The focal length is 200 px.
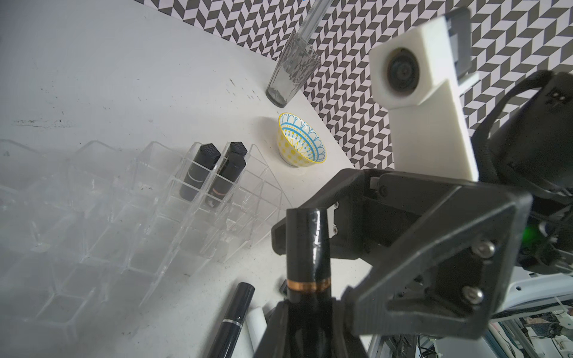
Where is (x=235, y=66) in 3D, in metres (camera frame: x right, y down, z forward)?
(-0.175, -0.300, 0.511)

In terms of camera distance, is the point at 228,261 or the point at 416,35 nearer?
the point at 416,35

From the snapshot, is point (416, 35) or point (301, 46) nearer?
point (416, 35)

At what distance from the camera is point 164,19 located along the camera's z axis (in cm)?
42.9

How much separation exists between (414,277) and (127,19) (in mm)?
553

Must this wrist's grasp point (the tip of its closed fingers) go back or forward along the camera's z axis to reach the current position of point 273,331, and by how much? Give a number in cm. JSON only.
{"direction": "back", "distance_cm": 2.3}

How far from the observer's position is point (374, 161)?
68.5 centimetres

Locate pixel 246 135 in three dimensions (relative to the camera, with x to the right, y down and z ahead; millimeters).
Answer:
(-114, -107, 402)

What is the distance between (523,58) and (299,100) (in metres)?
0.561

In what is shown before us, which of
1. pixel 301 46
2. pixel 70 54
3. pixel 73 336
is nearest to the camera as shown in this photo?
pixel 73 336

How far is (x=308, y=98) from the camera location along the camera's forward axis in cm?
74.3

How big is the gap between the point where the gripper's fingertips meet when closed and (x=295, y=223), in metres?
0.037

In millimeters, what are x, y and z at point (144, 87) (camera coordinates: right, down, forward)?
(-242, -148, 302)

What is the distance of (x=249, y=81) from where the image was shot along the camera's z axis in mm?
527

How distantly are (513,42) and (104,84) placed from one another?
30.62 inches

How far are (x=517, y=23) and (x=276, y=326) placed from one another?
28.38 inches

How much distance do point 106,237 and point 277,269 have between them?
18.6 cm

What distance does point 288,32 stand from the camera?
65.9 centimetres

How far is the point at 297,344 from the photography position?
2.64 inches

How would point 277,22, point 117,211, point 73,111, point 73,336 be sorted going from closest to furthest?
point 73,336
point 117,211
point 73,111
point 277,22

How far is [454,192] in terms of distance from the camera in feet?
0.321

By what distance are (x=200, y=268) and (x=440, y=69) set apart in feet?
0.845

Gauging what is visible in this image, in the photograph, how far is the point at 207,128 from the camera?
0.340 m

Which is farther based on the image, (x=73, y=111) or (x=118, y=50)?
(x=118, y=50)

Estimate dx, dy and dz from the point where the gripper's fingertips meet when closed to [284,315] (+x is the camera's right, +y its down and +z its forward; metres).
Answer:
(-0.008, -0.003, -0.013)

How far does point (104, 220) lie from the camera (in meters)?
0.190

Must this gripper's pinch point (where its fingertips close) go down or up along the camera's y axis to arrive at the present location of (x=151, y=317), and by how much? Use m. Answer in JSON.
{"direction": "down", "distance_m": 0.052}
